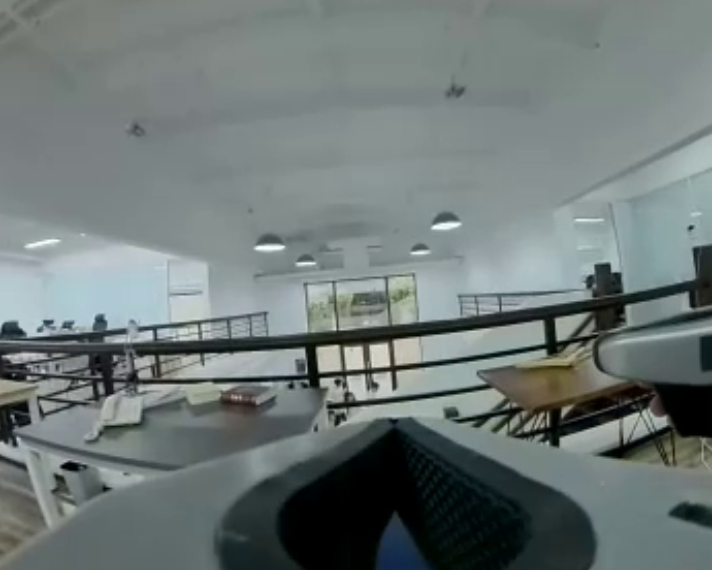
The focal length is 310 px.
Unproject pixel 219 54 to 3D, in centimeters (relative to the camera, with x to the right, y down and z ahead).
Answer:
(-137.5, -221.2, 250.1)

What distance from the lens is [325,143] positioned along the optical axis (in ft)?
14.541

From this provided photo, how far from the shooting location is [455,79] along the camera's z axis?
10.088 feet

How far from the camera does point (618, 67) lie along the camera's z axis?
2012 millimetres

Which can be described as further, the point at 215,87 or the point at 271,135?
the point at 271,135

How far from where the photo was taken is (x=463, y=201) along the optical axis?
6.042m

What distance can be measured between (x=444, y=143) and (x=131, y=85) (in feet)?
14.195

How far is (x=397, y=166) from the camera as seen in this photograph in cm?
524.9

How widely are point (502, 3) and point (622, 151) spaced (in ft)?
6.222

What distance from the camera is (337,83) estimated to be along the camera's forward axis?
3.146 metres

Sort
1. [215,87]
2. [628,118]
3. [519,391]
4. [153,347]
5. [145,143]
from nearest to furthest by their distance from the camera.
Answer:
1. [519,391]
2. [153,347]
3. [628,118]
4. [215,87]
5. [145,143]

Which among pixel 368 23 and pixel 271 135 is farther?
pixel 271 135

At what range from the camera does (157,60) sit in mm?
2392

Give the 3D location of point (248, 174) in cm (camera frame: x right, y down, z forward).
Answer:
(-189.8, -190.9, 516.6)

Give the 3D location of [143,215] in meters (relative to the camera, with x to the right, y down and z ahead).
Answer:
(-2.953, -0.917, 3.865)

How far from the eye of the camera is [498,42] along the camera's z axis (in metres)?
2.421

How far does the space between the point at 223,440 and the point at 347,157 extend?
15.452ft

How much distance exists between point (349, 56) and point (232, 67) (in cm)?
121.9

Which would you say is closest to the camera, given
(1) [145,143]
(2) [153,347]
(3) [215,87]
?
(2) [153,347]

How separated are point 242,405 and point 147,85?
3472 millimetres

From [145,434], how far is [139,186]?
3958mm

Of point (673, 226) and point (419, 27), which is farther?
point (673, 226)

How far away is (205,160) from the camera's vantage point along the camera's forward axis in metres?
4.527
